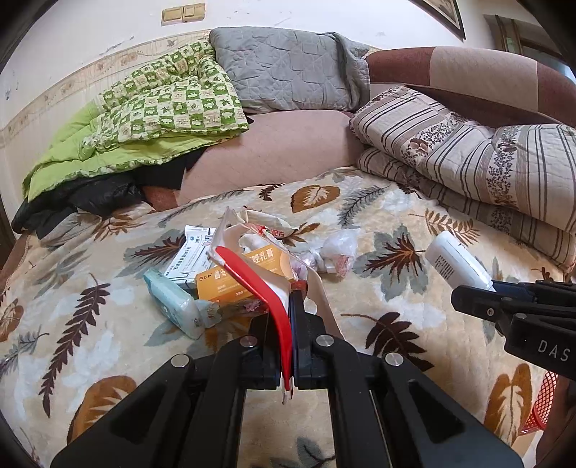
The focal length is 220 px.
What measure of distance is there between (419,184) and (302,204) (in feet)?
1.082

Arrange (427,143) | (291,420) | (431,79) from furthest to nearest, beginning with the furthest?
(431,79)
(427,143)
(291,420)

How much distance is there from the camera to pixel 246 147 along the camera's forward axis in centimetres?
54.8

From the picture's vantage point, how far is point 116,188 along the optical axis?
384mm

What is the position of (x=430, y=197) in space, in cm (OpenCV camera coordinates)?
(36.6, -10.6, 46.9)

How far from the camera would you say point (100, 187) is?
362 millimetres

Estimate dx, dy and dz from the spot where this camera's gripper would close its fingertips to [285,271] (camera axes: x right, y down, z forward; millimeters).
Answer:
(-1, -6, 65)

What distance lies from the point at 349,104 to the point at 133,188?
2.614 feet

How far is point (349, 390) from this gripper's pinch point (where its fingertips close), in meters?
0.082

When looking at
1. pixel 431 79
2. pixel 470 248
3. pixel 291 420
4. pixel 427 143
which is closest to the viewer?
pixel 291 420

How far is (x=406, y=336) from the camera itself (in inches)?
7.17

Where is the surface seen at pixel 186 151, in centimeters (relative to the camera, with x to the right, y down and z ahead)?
(-24.9, -22.0, 47.9)

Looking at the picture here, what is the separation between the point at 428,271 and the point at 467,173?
0.267 m

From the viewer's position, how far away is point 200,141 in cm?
48.5

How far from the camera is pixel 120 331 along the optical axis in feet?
0.606

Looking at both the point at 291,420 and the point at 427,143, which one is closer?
the point at 291,420

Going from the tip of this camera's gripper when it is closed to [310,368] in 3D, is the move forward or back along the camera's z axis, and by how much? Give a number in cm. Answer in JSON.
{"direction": "back", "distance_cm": 6.5}

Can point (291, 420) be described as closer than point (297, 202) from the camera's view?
Yes

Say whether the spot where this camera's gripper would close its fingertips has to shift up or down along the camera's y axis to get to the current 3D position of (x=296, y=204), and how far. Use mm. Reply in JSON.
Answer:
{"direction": "up", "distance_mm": 107}

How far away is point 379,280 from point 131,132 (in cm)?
58.8

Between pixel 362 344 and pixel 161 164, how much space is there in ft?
1.839

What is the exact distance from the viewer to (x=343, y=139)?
643 millimetres

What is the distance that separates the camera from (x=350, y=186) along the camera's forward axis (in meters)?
0.536

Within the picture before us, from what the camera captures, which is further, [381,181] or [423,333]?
[381,181]

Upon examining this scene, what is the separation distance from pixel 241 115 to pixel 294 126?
18.0 cm

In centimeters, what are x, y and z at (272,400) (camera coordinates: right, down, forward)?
(-1.1, 12.7, 14.1)

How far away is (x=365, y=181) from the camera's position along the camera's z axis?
0.570m
